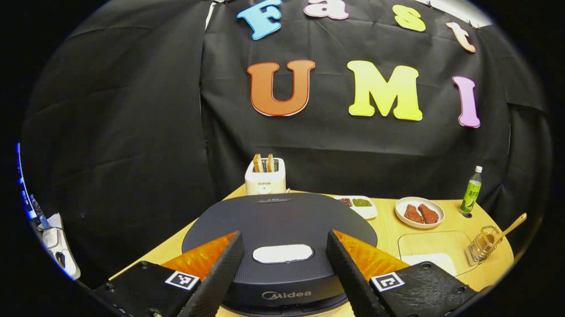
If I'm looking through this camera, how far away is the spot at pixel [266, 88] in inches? I'd estimate 31 inches.
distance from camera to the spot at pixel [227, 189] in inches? 38 inches, roughly.
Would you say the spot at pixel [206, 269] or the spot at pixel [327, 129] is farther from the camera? The spot at pixel [327, 129] is farther.
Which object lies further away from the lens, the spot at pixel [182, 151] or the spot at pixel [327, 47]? I think the spot at pixel [182, 151].
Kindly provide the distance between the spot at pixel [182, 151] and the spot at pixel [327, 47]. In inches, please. ~35 inches
